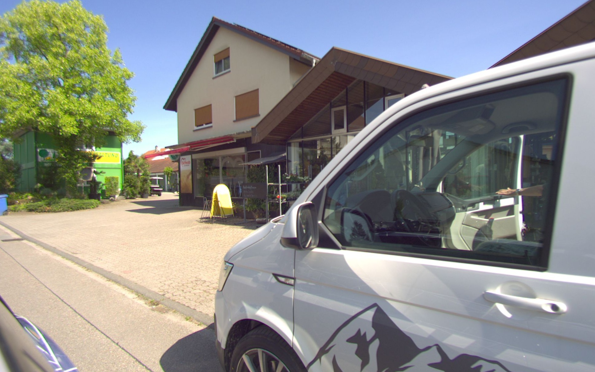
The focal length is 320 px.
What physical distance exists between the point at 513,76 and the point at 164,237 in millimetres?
9871

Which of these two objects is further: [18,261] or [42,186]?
[42,186]

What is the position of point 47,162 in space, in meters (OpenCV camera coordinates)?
(-18.83, -1.73, 23.76)

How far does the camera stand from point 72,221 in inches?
618

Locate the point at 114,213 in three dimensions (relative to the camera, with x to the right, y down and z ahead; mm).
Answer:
(-11071, 1603, 19035)

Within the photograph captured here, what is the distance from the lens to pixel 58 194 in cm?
2058

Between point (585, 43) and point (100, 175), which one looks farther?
point (100, 175)

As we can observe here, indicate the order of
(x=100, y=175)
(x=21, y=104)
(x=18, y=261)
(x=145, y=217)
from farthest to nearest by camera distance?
(x=100, y=175)
(x=21, y=104)
(x=145, y=217)
(x=18, y=261)

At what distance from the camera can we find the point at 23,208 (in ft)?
60.2

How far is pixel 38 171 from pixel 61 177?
174 centimetres

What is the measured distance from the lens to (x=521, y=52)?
1120mm

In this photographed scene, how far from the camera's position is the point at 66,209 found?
61.5ft

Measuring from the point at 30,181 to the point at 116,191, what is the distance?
19.6 feet

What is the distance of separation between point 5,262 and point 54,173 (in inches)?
797

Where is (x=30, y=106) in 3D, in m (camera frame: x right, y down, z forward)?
(-14.02, -4.04, 16.54)

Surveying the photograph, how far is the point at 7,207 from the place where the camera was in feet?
60.7

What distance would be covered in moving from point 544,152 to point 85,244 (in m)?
10.3

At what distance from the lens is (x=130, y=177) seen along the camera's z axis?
30972 mm

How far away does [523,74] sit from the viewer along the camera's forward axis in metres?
1.07

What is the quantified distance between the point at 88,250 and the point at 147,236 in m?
2.08

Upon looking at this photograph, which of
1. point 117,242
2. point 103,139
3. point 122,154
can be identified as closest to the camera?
point 117,242

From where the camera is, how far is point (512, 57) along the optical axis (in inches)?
41.9

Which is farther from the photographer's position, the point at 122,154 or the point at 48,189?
the point at 122,154
